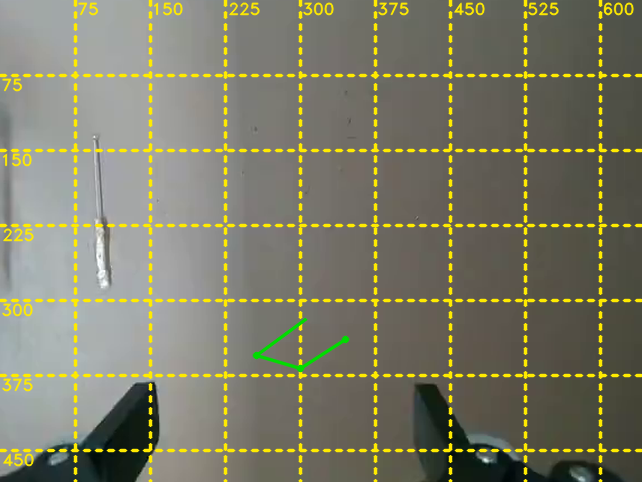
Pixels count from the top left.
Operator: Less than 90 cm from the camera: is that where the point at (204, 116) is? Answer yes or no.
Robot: yes
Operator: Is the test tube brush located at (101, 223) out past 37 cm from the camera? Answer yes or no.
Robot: yes
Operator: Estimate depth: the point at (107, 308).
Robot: 56.7 cm
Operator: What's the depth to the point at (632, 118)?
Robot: 55.4 cm
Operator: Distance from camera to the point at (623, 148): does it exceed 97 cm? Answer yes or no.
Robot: no
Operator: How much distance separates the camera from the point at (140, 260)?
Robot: 56.0 cm
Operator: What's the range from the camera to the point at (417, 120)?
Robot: 54.7 cm
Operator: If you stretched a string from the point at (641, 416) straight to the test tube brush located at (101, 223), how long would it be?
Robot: 77.8 cm
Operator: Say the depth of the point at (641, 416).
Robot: 61.1 cm
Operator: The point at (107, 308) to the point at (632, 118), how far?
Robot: 72.3 cm
